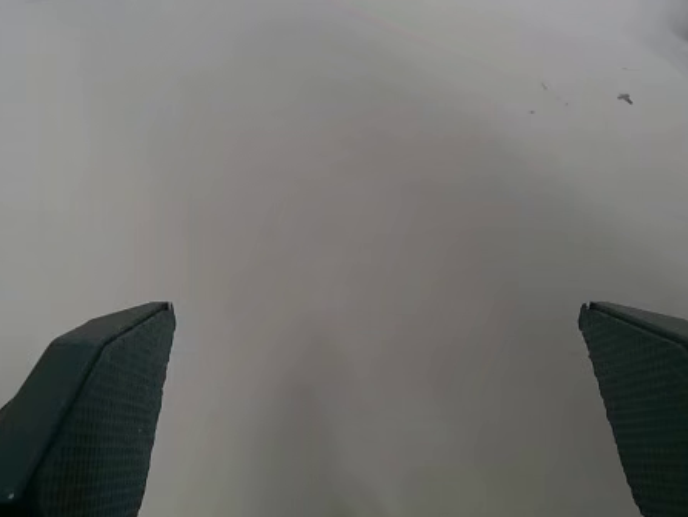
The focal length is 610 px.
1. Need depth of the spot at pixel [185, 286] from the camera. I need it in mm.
173mm
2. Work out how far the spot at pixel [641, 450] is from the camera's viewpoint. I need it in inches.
3.3in
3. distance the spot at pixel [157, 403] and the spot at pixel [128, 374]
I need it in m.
0.016m
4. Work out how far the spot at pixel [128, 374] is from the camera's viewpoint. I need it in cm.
7.9cm
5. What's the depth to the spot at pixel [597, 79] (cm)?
28.6cm
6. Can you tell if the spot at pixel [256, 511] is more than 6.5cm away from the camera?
yes
